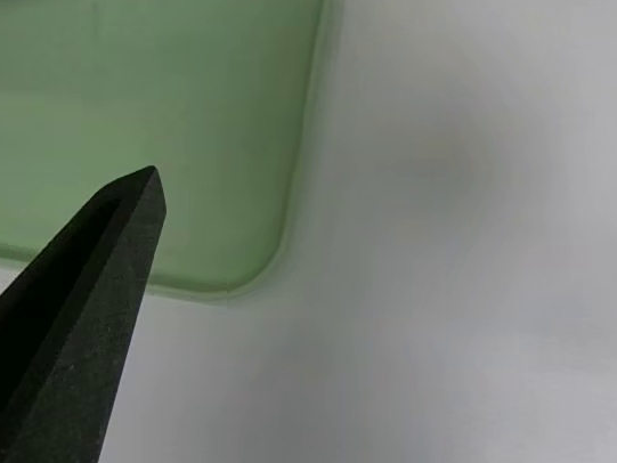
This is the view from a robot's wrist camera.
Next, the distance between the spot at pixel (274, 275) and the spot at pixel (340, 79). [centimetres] 8.9 cm
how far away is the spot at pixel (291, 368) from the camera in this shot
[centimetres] 31.3 cm
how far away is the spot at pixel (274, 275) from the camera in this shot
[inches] 12.5 in
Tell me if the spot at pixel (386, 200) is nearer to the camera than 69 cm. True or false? true
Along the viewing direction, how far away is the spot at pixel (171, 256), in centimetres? 32.7 cm
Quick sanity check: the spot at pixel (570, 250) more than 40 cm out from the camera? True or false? false
